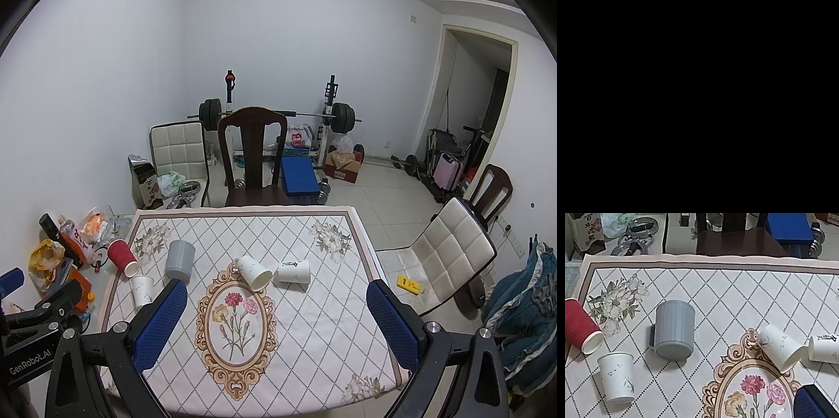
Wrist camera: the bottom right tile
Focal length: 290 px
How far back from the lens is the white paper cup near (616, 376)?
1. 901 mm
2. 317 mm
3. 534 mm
3.
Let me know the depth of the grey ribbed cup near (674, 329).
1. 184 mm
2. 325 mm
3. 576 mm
3.
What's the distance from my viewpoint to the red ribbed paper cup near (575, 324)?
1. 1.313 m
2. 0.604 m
2.
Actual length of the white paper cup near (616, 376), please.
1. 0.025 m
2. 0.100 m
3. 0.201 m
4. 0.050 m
2.
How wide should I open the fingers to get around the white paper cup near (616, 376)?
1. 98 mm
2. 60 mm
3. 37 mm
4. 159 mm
2.
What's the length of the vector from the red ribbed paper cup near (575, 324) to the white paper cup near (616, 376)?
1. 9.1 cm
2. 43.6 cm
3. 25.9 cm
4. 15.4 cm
4.
